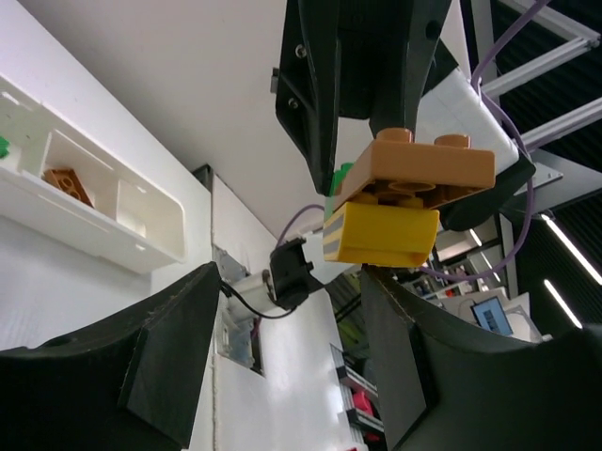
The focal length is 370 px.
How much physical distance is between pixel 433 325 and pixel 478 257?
6.09 meters

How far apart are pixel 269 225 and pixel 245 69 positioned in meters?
0.40

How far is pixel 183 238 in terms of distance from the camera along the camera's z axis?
1.523ft

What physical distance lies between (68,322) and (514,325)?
3.08 metres

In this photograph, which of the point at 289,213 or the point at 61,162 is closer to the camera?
the point at 61,162

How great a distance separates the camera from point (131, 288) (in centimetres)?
42.8

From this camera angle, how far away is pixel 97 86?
0.55m

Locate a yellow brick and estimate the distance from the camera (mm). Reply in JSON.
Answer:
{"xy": [381, 232], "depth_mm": 121}

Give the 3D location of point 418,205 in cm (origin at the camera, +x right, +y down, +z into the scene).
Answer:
(3.7, -0.7, 12.0)

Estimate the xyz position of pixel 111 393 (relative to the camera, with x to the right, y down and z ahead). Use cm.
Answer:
(-3.6, 3.1, 6.8)

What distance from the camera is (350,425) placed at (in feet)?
2.83

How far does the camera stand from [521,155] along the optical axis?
419 millimetres

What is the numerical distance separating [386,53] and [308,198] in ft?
2.25

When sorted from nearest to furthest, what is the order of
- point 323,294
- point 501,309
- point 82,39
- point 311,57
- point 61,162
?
point 311,57, point 61,162, point 82,39, point 323,294, point 501,309

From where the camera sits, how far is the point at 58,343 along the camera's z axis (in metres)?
0.07

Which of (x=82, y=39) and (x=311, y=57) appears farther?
(x=82, y=39)

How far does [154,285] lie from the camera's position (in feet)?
1.53

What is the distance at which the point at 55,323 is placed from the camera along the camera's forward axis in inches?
12.76
